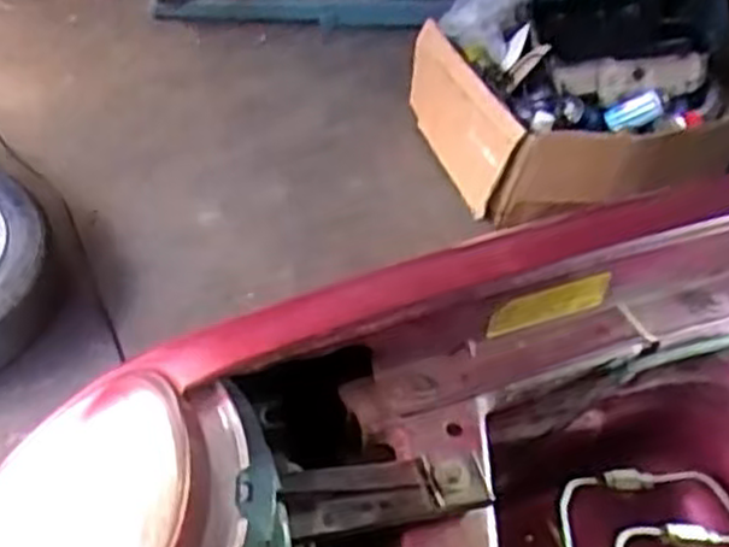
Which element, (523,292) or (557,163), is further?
(557,163)

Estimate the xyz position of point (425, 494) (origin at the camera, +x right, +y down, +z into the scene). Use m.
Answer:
(0.029, 0.116, 0.487)

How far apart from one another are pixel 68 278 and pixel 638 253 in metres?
1.322

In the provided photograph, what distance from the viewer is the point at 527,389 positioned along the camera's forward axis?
22.28 inches

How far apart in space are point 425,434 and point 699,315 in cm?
19.5

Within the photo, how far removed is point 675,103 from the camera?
2.004m

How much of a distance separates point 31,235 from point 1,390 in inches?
13.35

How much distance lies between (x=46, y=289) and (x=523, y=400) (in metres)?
1.274

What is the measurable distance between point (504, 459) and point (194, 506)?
0.768ft

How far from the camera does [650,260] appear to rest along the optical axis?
0.581 m

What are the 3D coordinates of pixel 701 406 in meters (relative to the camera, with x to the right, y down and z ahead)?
(0.203, 0.083, 0.614)

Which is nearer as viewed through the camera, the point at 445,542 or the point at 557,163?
the point at 445,542

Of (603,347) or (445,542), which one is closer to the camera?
(445,542)

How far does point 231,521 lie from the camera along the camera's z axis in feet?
1.413

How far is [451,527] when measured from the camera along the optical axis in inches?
19.12

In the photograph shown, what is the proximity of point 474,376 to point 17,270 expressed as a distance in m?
1.195

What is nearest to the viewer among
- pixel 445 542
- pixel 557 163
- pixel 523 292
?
pixel 445 542

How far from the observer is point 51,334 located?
160.5cm

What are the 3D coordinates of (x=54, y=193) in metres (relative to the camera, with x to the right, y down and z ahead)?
(-0.708, -0.184, 1.949)

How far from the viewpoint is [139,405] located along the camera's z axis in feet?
1.642

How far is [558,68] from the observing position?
205.0 cm

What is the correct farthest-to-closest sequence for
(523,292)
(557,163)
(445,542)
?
(557,163) > (523,292) > (445,542)

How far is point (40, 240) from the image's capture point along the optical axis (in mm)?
1675
